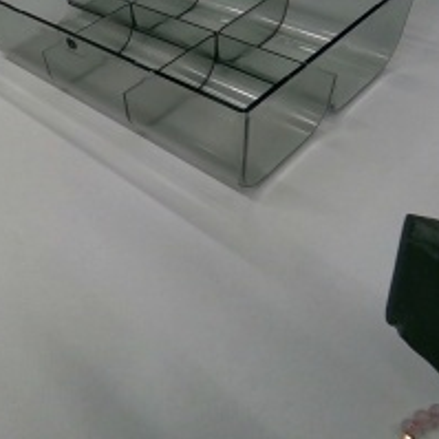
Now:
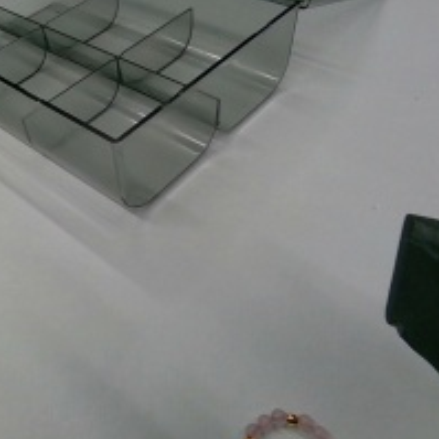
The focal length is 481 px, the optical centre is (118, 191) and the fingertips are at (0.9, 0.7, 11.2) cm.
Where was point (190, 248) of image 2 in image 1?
[310, 230]
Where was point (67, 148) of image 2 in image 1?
[167, 126]
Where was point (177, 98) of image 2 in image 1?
[301, 69]
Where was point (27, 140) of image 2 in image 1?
[124, 116]
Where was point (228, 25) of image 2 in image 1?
[324, 4]
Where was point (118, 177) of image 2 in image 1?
[244, 150]
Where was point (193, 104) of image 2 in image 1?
[304, 80]
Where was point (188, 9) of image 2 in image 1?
out of view
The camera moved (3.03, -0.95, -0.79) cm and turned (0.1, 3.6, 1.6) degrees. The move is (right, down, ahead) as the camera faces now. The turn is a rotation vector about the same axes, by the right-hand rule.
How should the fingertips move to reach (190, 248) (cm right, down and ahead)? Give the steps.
In image 1: (310, 230)
Lens distortion: small
With the camera's turn undone = (310, 230) rotated by (-0.1, -3.6, -1.6) degrees = (277, 225)
Shift in x = 277 - 190 = 87 px
Pixels from centre = 277 - 118 = 159 px
Depth = (focal length * move right - pixels from centre * move ahead) / shift = (481 * 3.03 - 159 * (-0.79)) / 87 = (1457.43 - (-125.61)) / 87 = 1583.04 / 87 = 18.2 cm
Right of the camera = (x - centre x) * depth / focal length = (190 - 118) * 18.2 / 481 = 2.7 cm
Down from the camera = (y - centre y) * depth / focal length = (248 - 191) * 18.2 / 481 = 2.2 cm
Offset = (right, down, depth) - fingertips = (2.7, 2.2, 18.2) - (0.9, 0.7, 11.2) = (1.8, 1.5, 7.0) cm
Is that point where the fingertips would close? no
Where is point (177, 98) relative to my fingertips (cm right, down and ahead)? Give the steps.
In image 1: (301, 69)
Lens distortion: small
With the camera's turn undone = (301, 69) rotated by (-0.1, -3.6, -1.6) degrees = (264, 68)
Shift in x = 264 - 177 = 87 px
Pixels from centre = 264 - 118 = 146 px
Depth = (focal length * move right - pixels from centre * move ahead) / shift = (481 * 3.03 - 146 * (-0.79)) / 87 = (1457.43 - (-115.34)) / 87 = 1572.77 / 87 = 18.1 cm
Right of the camera = (x - centre x) * depth / focal length = (177 - 118) * 18.1 / 481 = 2.2 cm
Down from the camera = (y - centre y) * depth / focal length = (98 - 191) * 18.1 / 481 = -3.5 cm
Offset = (right, down, depth) - fingertips = (2.2, -3.5, 18.1) - (0.9, 0.7, 11.2) = (1.3, -4.2, 6.9) cm
Is that point where the fingertips would close? no
